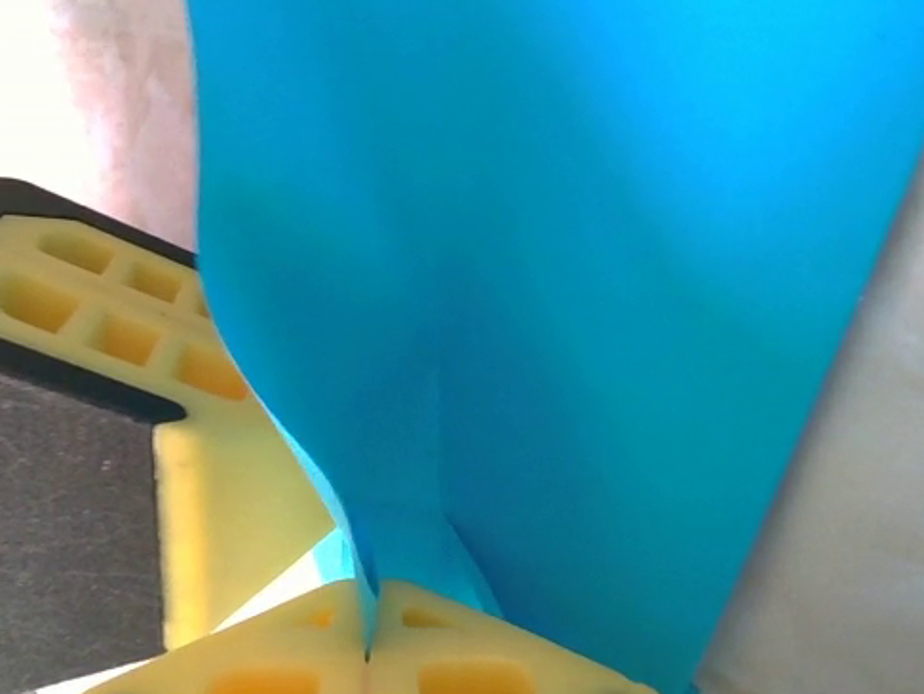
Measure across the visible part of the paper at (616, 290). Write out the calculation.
Physical size ≈ 7.9 cm
Opposite edges: (208, 290), (862, 290)
Apparent size = 862 - 208 = 654 px
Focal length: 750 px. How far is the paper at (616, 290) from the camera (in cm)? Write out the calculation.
Depth = focal length · physical size / apparent size = 750 · 7.9 / 654 = 9.1 cm
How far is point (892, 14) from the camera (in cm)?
5.9
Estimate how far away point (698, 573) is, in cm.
8.0
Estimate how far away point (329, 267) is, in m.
0.11
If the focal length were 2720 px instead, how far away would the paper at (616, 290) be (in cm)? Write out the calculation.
Depth = focal length · physical size / apparent size = 2720 · 7.9 / 654 = 32.9 cm
